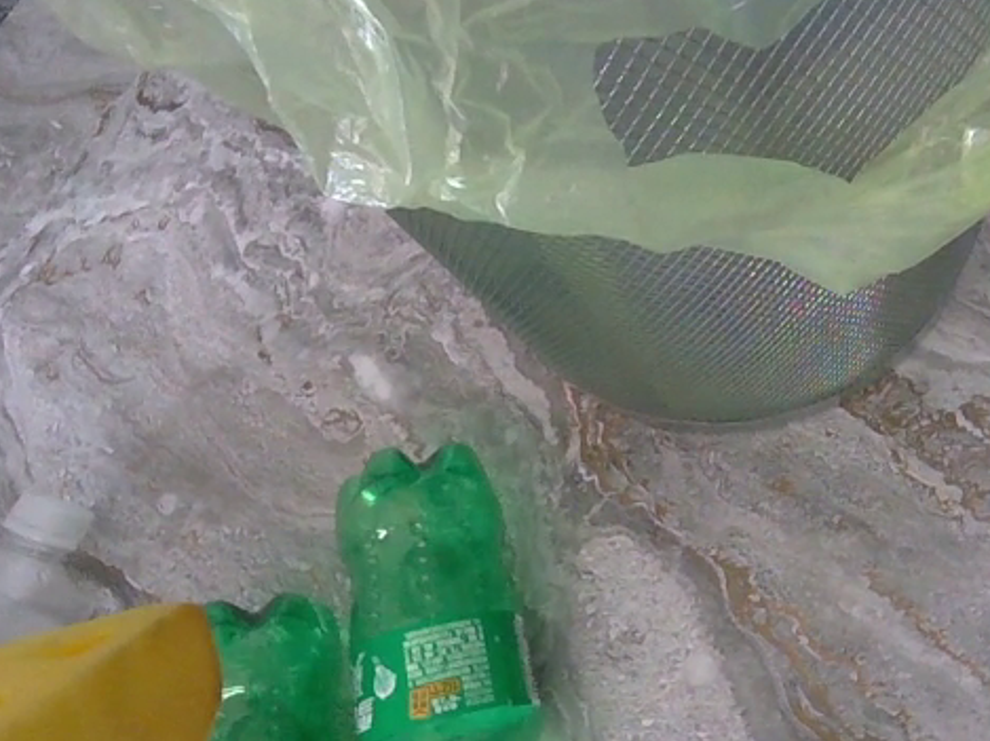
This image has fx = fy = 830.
If the green bottle @ x=440, y=676 were pushed toward the left edge of the photo, would it get horizontally farther from the white bottle @ x=5, y=585?
no
If the green bottle @ x=440, y=676 were pushed straight toward the white bottle @ x=5, y=585, which way would it move from the camera's view, right or left?
left
